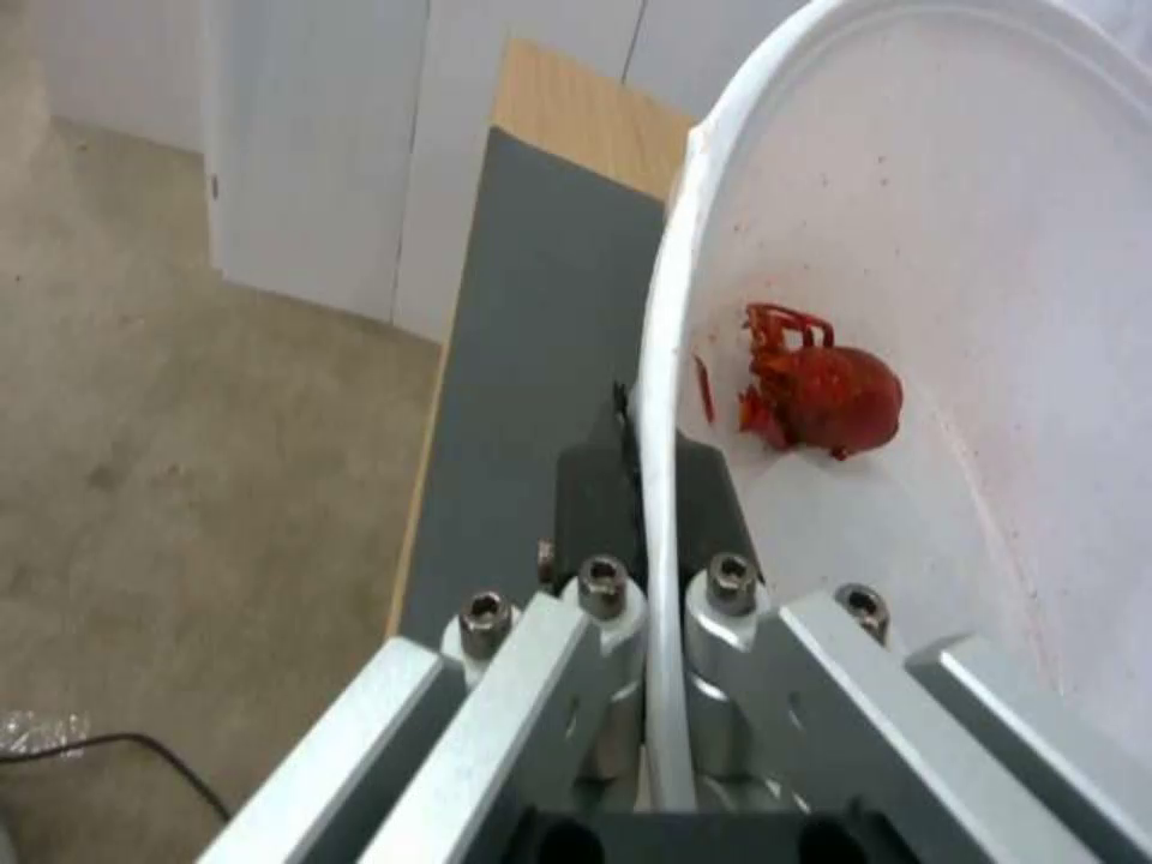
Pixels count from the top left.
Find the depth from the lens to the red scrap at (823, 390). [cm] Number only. 19.1
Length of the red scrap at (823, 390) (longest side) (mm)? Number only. 52
